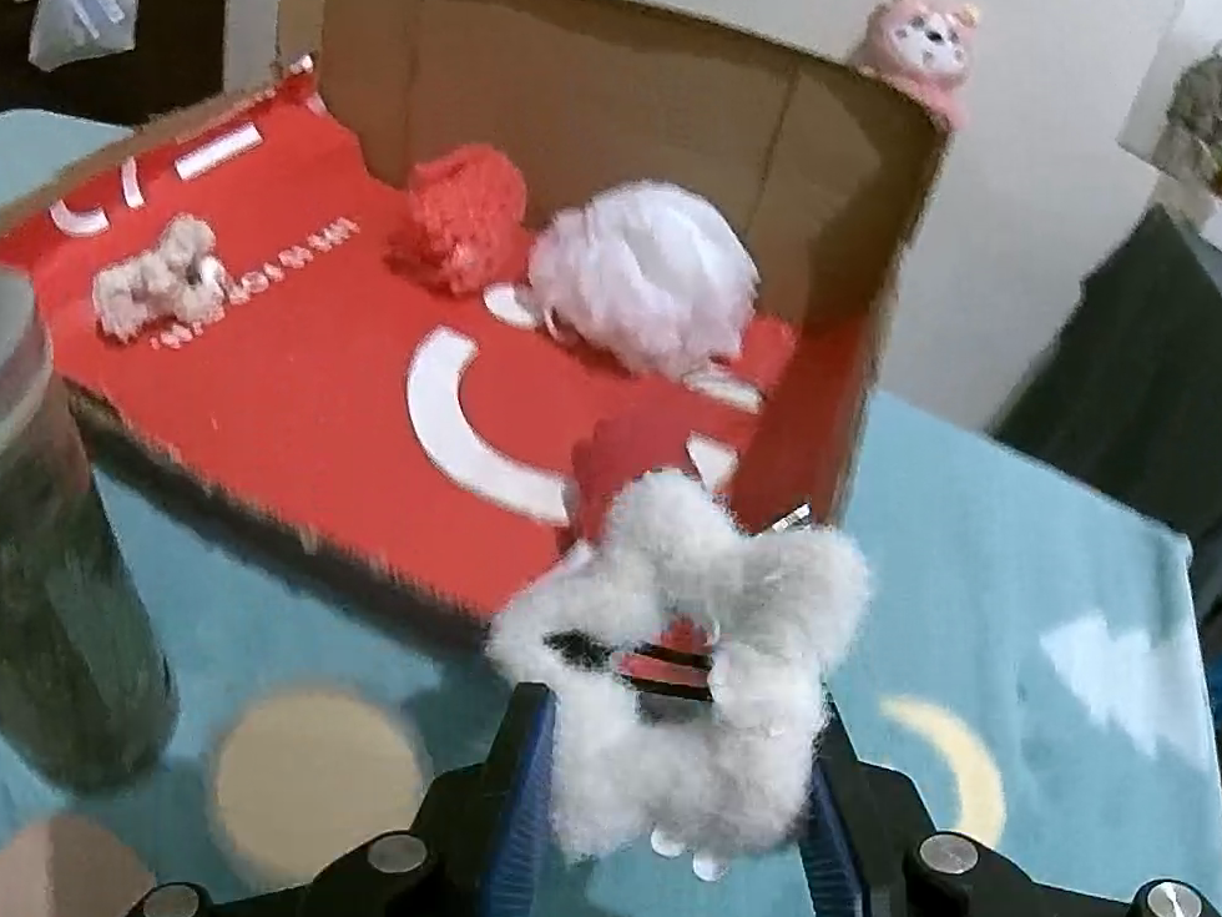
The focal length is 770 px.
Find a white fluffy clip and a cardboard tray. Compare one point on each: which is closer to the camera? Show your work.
White fluffy clip: pixel (717, 781), depth ≈ 9.9 cm
Cardboard tray: pixel (294, 421), depth ≈ 25.8 cm
Compare the depths: 9.9 < 25.8
Closer: white fluffy clip
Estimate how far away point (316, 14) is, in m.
0.344
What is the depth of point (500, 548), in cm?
24.4
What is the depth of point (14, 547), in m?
0.104
